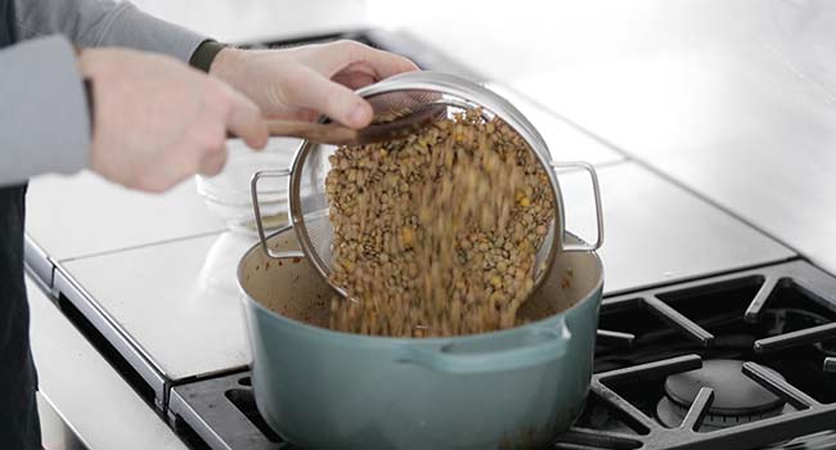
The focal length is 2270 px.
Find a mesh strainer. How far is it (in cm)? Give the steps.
Location: (403, 104)
Edge pixels: (251, 184), (590, 166)
Span in the image = sqrt((590 - 251)^2 + (184 - 166)^2) = 339 px
Real span: about 25.0 cm
Depth = focal length * real span / span in the image = 2270 * 25.0 / 339 = 167.4 cm
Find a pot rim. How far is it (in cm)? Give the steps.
Location: (403, 338)
Edge pixels: (243, 300), (598, 297)
Span in the image = sqrt((598 - 243)^2 + (300 - 297)^2) = 355 px
Real span: about 23.5 cm
Depth = focal length * real span / span in the image = 2270 * 23.5 / 355 = 150.3 cm
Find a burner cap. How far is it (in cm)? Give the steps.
Location: (723, 387)
Edge pixels: (666, 379), (782, 400)
Span in the image = sqrt((782 - 666)^2 + (400 - 379)^2) = 118 px
Real span: about 8.8 cm
Depth = focal length * real span / span in the image = 2270 * 8.8 / 118 = 169.3 cm
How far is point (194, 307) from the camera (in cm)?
186.0
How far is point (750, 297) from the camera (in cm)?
186.5
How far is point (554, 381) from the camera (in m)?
1.54
